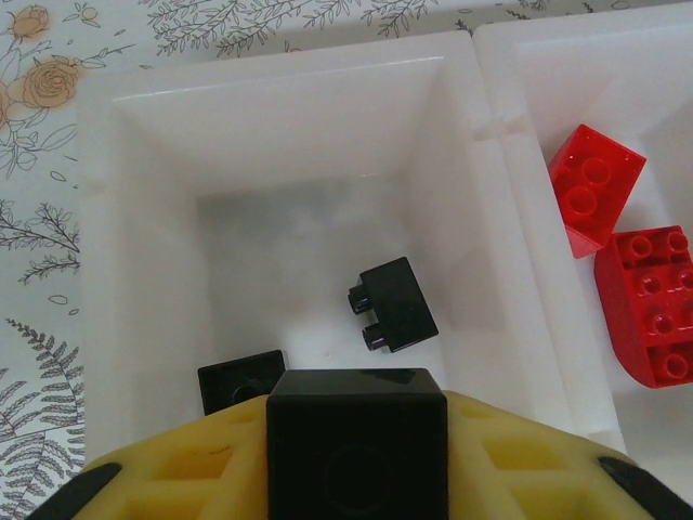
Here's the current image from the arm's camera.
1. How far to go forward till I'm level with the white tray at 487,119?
60 millimeters.
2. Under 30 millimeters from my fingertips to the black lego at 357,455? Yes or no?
Yes.
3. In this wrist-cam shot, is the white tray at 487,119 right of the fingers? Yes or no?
Yes.
